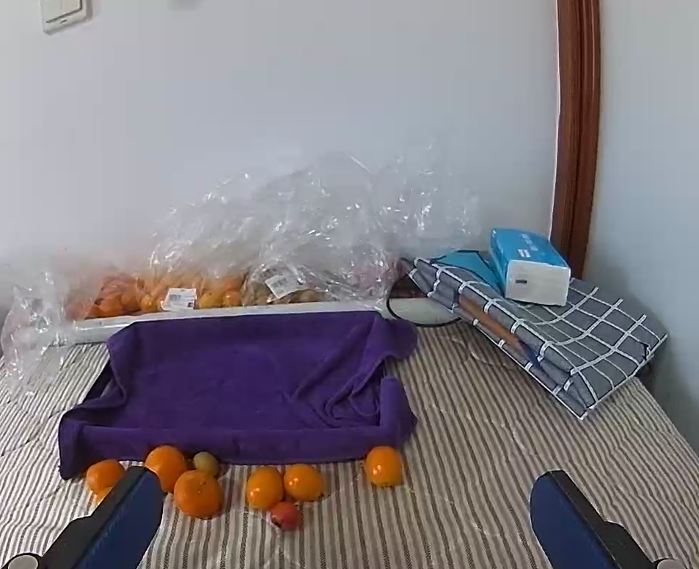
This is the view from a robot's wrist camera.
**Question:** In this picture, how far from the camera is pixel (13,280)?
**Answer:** Roughly 69.1 cm.

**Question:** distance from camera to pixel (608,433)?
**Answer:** Roughly 38.9 cm.

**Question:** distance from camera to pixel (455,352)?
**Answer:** Roughly 53.2 cm.

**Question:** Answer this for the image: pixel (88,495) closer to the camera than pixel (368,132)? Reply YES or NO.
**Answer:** YES.

